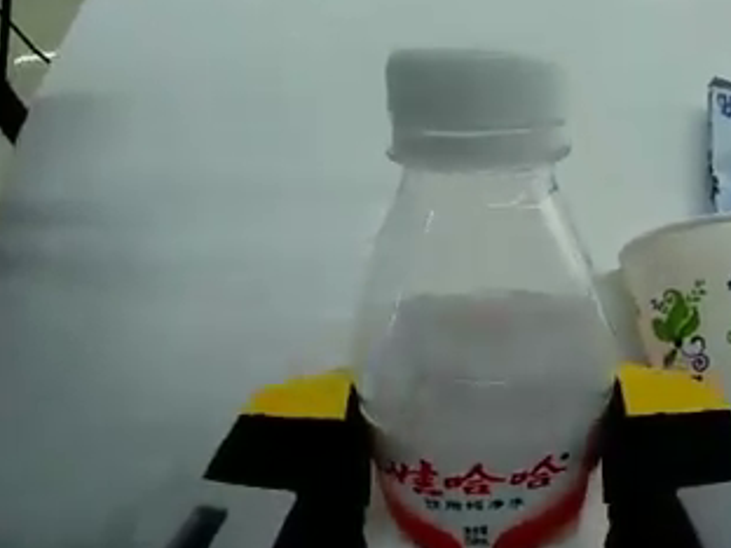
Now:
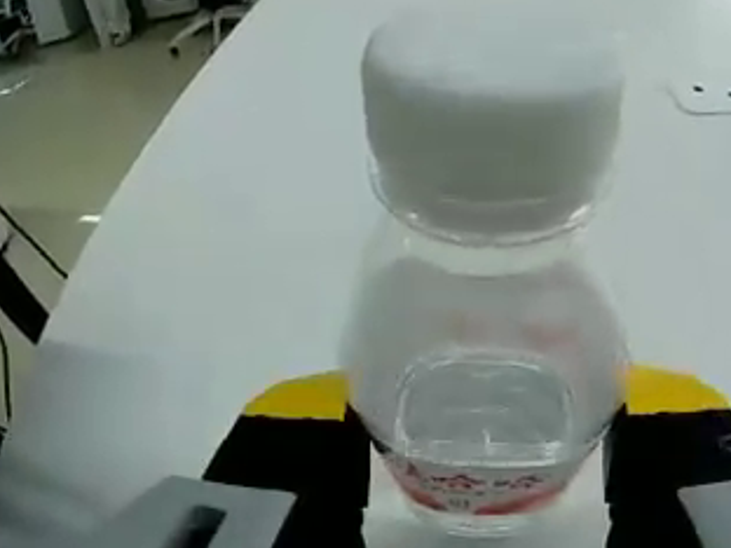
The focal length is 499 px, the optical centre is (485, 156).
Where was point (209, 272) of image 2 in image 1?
[198, 21]
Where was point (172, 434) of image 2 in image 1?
[165, 146]
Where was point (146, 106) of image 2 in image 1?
out of view
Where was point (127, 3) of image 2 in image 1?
out of view
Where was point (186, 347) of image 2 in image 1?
[178, 78]
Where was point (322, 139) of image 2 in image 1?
out of view
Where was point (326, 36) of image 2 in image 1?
out of view
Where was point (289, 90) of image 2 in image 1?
out of view
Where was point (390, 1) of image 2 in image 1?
out of view
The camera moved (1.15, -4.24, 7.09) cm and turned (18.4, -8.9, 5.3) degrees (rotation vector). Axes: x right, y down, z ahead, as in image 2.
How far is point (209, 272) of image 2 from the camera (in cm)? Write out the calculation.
Same point in image 1: (198, 21)
Lens distortion: too large to triangulate
Depth by eye ≈ 24.7 cm
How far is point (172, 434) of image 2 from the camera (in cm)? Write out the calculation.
Same point in image 1: (165, 146)
Lens distortion: too large to triangulate
Depth by eye ≈ 16.7 cm
